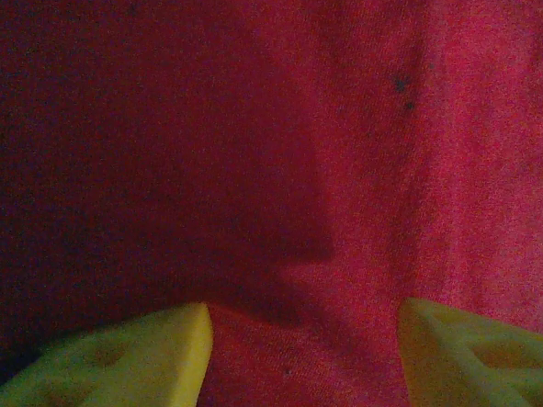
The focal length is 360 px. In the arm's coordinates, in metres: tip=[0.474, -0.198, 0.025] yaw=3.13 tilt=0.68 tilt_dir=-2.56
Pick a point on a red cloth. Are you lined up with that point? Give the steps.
Red cloth: pixel (299, 149)
Spot straight below the gripper: (284, 306)
Offset right in the image: about 0.006 m
Offset up in the image: about 0.044 m
Image right, in the arm's axes = (cos(yaw), sin(yaw)) = (cos(3.13), sin(3.13)) = (-1.000, 0.012)
Image up, in the arm's axes = (-sin(yaw), cos(yaw)) = (-0.012, -1.000)
Move = offset right * image right + offset up * image up = 0.006 * (-1.000, 0.012) + 0.044 * (-0.012, -1.000) = (-0.007, -0.044) m
New position = tip + move = (0.474, -0.198) + (-0.007, -0.044) = (0.467, -0.242) m
Length of the move = sqrt((-0.007)^2 + (-0.044)^2) = 0.045 m
Lined up (within 0.02 m)? 0.045 >= 0.02, so no
